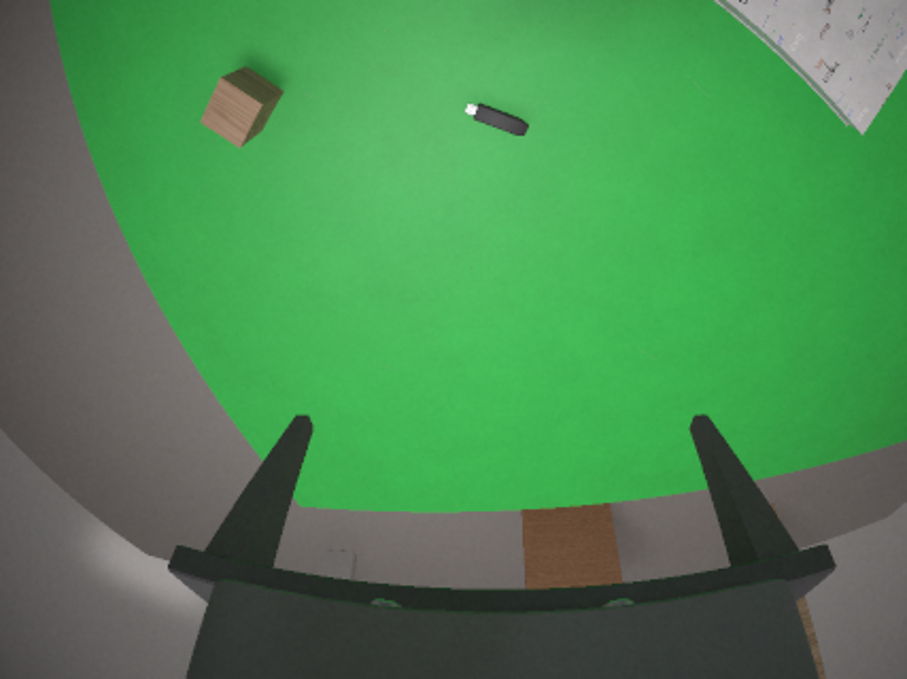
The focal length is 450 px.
The side offset from the fingertips to the block works out to 180 millimeters left.
The side offset from the fingertips to the book works out to 231 millimeters right.
The side offset from the fingertips to the spot at pixel (228, 92) works out to 188 millimeters left.
The side offset from the fingertips to the spot at pixel (665, 317) works out to 169 millimeters right.
The side offset from the fingertips to the spot at pixel (423, 225) works out to 65 millimeters left.
The block lies ahead of the gripper tips, along the gripper axis, by 220 millimeters.
